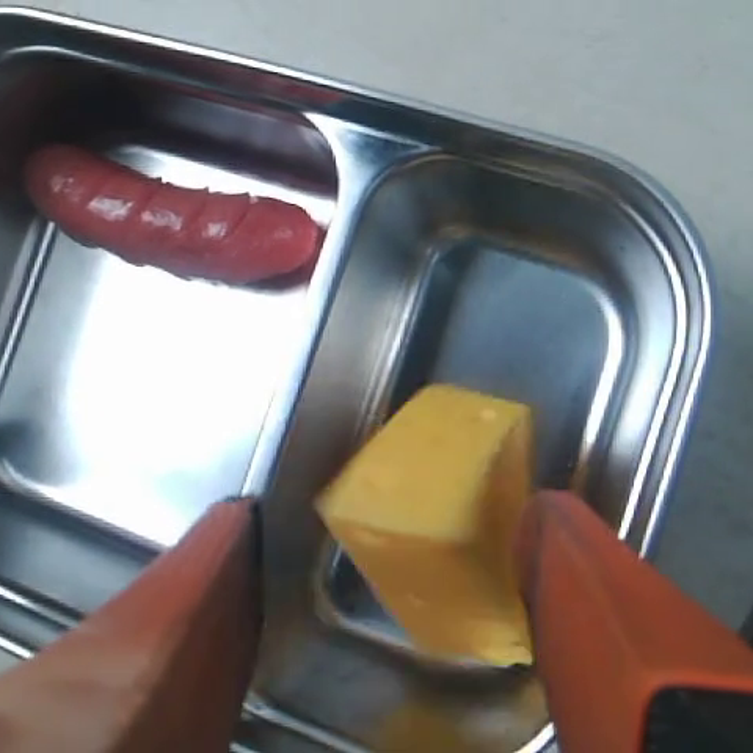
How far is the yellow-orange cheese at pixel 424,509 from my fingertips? 3.7 cm.
